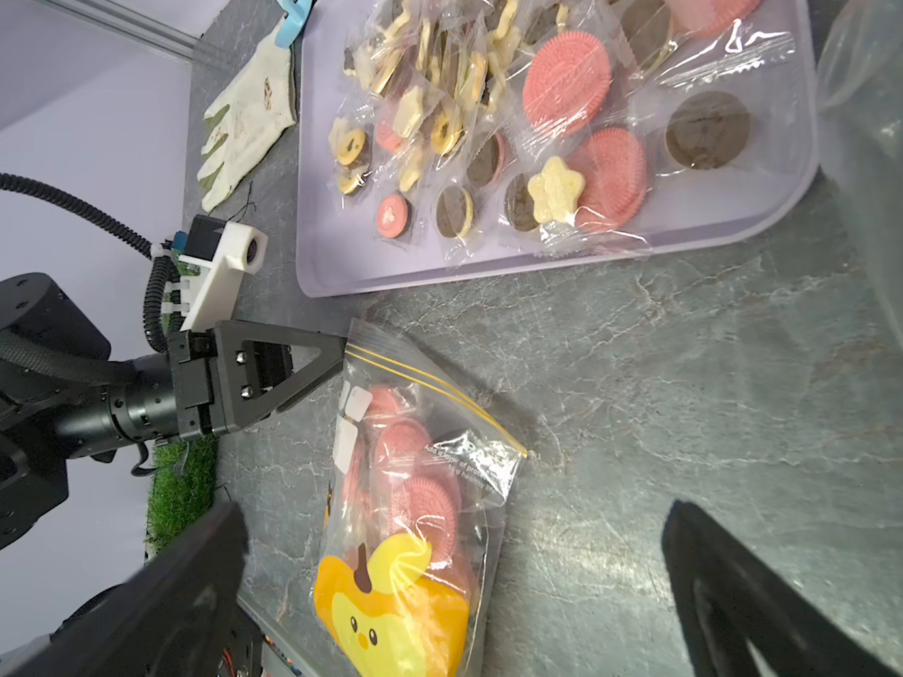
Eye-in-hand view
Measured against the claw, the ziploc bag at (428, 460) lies left.
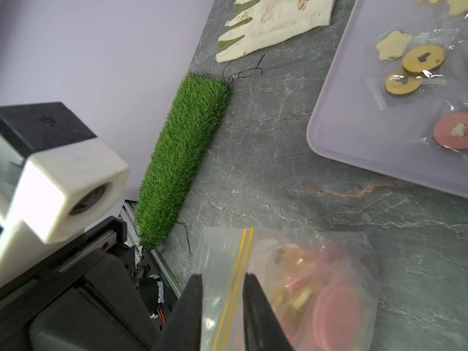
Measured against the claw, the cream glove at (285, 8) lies right.
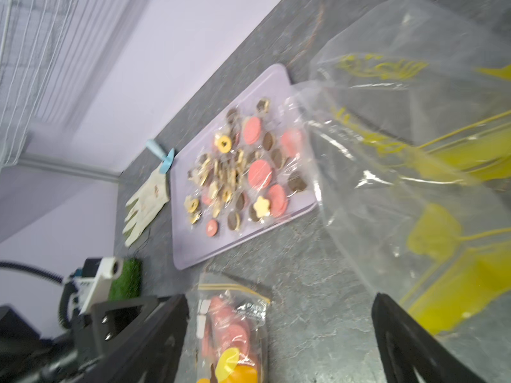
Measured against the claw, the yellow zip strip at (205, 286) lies left.
